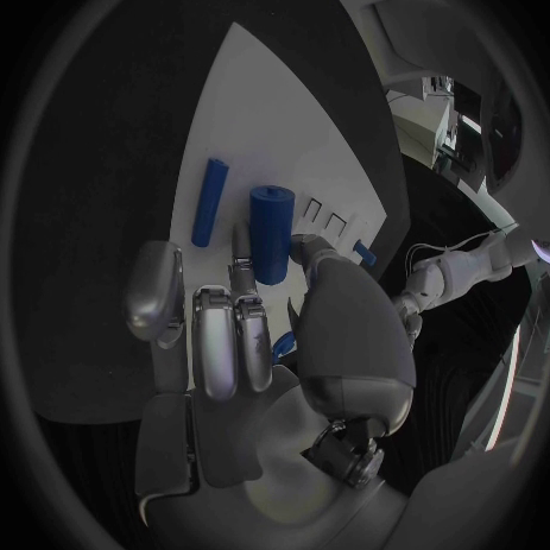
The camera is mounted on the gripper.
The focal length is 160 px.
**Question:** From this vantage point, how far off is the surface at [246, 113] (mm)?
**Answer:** 88 millimetres.

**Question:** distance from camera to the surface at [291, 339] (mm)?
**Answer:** 330 millimetres.

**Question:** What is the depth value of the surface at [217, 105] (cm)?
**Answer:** 7.6 centimetres.

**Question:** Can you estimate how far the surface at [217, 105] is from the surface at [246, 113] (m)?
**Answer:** 0.021 metres.

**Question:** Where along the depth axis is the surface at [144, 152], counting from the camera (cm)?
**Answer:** 6.8 centimetres.

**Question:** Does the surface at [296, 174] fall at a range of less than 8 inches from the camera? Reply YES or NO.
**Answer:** YES.

